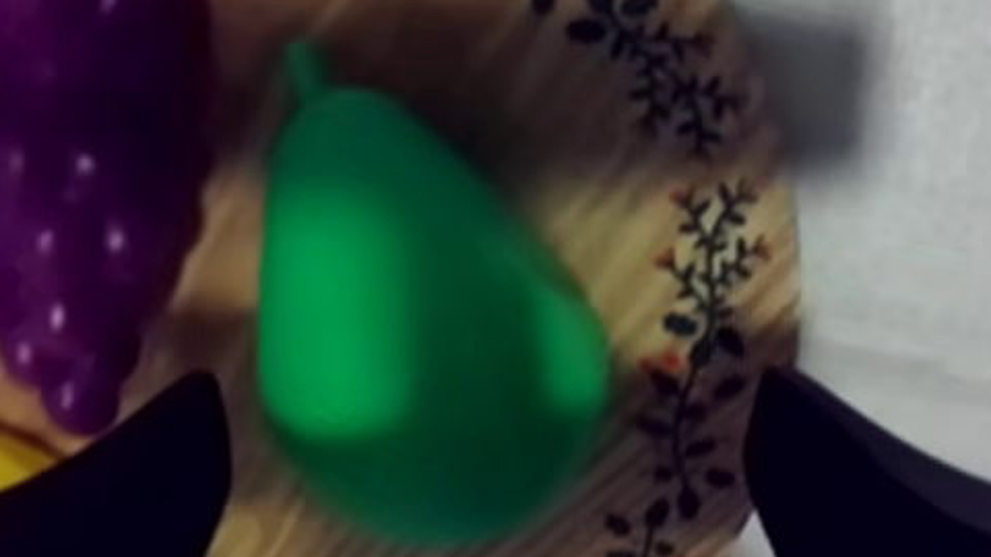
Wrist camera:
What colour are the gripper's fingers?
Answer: The gripper's fingers are black.
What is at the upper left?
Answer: A bunch of grapes
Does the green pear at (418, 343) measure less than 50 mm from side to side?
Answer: No.
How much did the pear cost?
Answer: Can't tell from the photo
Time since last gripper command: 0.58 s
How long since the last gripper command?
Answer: It has been 0.58 s since the last gripper command.
